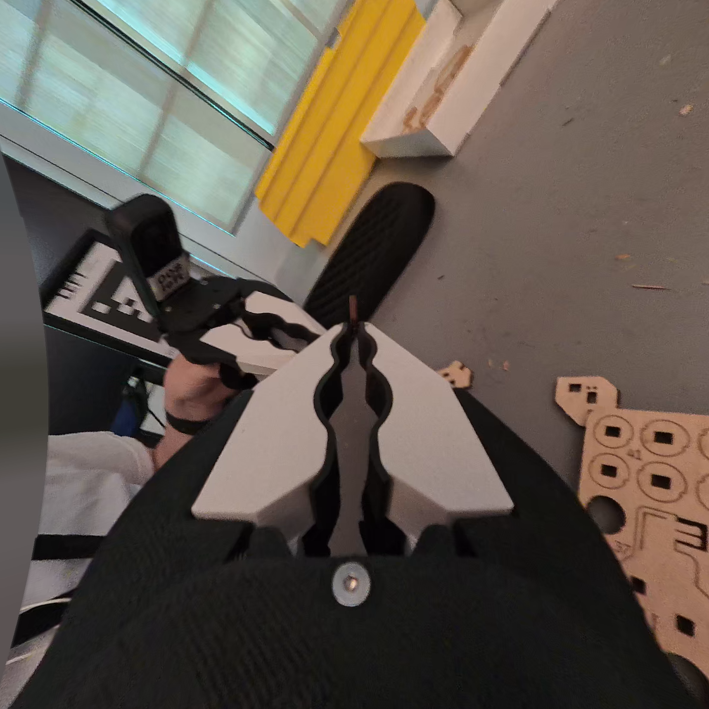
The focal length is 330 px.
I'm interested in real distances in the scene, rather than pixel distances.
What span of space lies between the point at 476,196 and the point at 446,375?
13.0cm

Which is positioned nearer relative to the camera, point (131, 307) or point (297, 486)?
point (297, 486)

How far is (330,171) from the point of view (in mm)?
410

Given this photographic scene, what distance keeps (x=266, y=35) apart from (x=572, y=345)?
117.11 inches

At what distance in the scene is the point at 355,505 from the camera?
7.82 inches

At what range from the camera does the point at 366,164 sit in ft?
1.374

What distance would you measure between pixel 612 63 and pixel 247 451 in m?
0.253

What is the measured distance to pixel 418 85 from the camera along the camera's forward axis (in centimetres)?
39.2

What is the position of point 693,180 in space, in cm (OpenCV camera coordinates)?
(12.2, -6.3, 11.8)

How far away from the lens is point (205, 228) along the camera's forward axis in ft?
8.362

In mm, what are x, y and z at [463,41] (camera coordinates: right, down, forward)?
(114, -329, 346)

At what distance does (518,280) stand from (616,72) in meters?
0.118

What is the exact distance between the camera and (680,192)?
121 millimetres

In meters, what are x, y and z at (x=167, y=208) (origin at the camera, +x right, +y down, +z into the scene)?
(-0.133, -0.104, 0.237)

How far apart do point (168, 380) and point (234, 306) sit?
0.096 metres

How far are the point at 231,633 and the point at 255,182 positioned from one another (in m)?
2.919

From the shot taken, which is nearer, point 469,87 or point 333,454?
point 333,454

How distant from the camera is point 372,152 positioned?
0.410 metres

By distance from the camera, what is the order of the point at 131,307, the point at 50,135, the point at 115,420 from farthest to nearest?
the point at 50,135 → the point at 115,420 → the point at 131,307

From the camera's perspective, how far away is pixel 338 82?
1.206 ft

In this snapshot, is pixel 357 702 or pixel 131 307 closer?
pixel 357 702

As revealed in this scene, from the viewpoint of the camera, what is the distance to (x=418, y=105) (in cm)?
37.5

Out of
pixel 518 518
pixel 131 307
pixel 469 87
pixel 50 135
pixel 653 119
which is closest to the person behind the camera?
pixel 518 518
